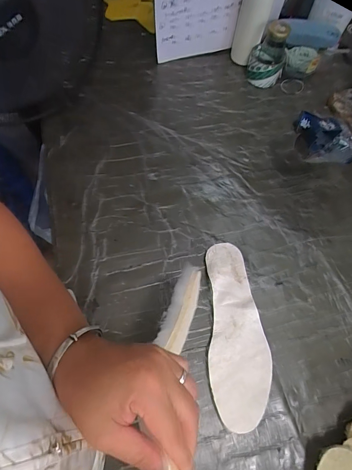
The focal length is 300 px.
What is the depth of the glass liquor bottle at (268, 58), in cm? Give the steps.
Opposite edges: (276, 20), (261, 88)
Physical size ≈ 16.3 cm
Size in pixels = √((276 - 261)² + (88 - 20)²) = 70 px
Distance from the camera = focal length × physical size / size in pixels = 300 × 16.3 / 70 = 69.9 cm
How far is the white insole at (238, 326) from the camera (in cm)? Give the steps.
Opposite edges: (237, 247), (241, 434)
Physical size ≈ 30.6 cm
Size in pixels = √((241 - 237)² + (434 - 247)²) = 187 px
Distance from the camera = focal length × physical size / size in pixels = 300 × 30.6 / 187 = 49.1 cm
